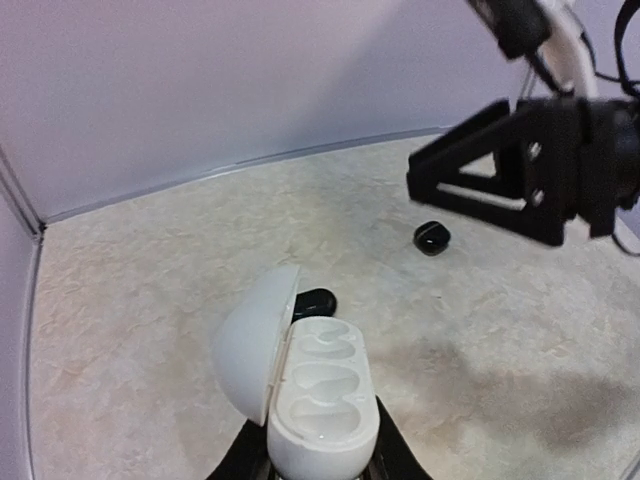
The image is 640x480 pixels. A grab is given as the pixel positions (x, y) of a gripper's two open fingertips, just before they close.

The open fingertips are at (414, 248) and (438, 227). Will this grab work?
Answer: Yes

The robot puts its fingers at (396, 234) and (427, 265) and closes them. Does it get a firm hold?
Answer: No

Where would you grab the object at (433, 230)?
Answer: [[408, 230], [452, 249]]

